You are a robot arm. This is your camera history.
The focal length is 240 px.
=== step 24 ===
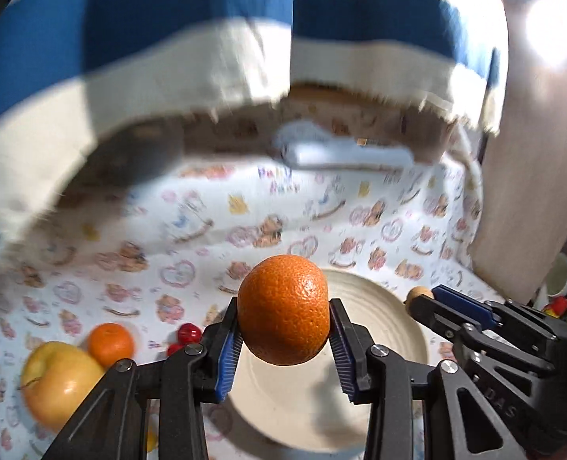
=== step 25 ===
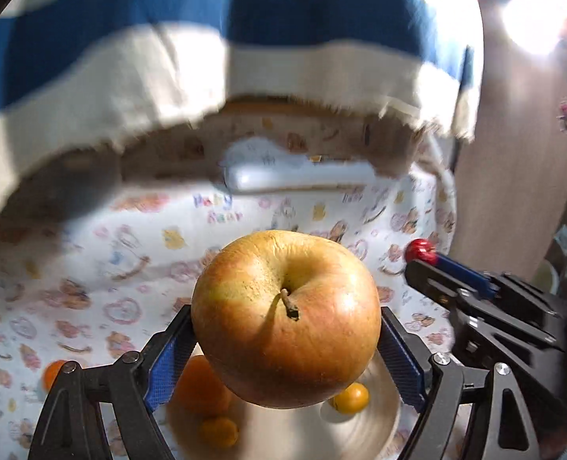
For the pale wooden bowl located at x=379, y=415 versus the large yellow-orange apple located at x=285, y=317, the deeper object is the pale wooden bowl.
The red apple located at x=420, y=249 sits 14.4 cm from the camera.
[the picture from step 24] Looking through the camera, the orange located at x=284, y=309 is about 8.7 cm away.
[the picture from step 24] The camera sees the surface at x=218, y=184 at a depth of 18.5 cm.
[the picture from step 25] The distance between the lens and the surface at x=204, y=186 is 18.4 cm.
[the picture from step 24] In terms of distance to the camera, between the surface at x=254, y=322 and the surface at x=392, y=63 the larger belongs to the surface at x=392, y=63.
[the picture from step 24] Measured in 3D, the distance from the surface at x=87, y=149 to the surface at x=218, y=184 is 10.5 cm.
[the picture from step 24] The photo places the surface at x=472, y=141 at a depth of 29.2 cm.
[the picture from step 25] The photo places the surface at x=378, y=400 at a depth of 15.7 cm.
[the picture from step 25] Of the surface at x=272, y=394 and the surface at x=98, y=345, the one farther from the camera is the surface at x=98, y=345.
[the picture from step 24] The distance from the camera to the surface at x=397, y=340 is 20.6 cm.
